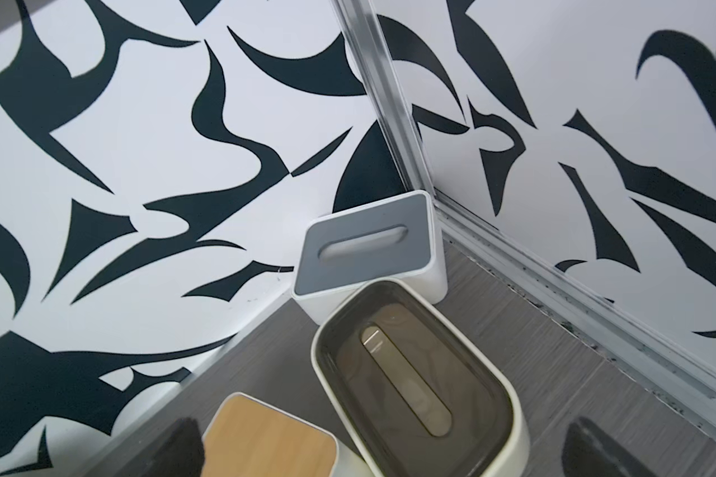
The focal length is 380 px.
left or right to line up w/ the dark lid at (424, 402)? right
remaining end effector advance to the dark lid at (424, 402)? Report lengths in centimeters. 14.3
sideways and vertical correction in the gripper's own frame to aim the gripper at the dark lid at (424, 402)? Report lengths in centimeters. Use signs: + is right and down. [2.7, 16.4]
